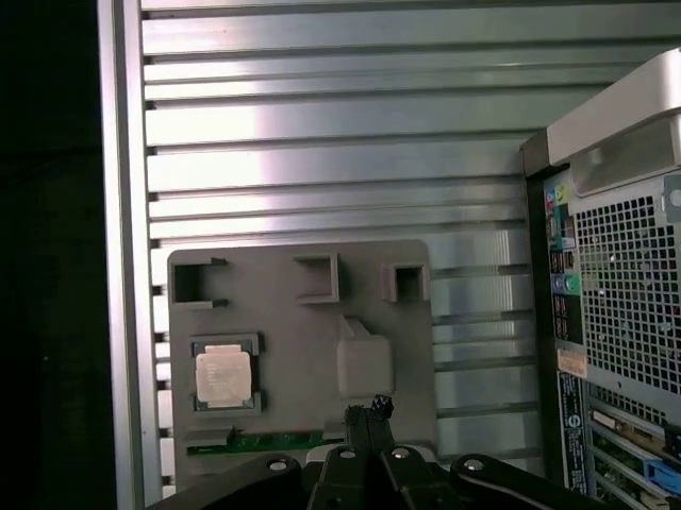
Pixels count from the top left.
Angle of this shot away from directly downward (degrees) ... 3°
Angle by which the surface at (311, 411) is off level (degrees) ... 1°
